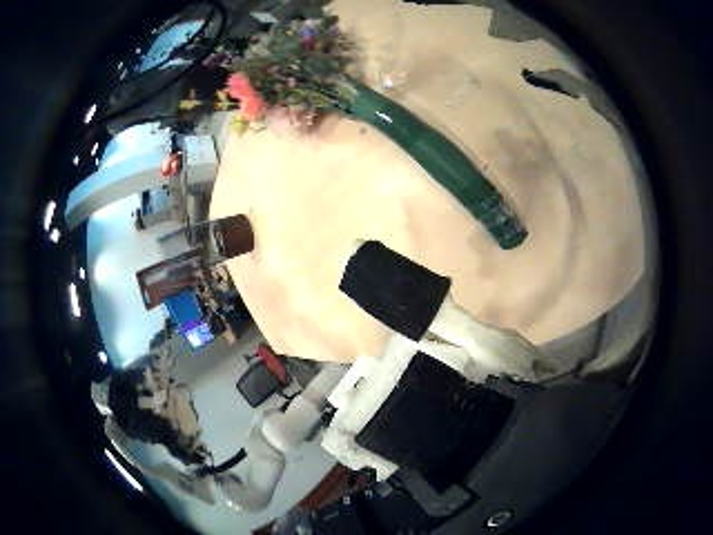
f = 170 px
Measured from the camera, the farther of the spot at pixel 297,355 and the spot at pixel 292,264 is the spot at pixel 297,355.
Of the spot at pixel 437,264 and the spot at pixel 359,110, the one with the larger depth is the spot at pixel 437,264.
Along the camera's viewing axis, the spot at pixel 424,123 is twelve centimetres out.
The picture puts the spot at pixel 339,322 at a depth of thirty-four centimetres.
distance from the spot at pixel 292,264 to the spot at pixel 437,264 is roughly twenty-nine centimetres
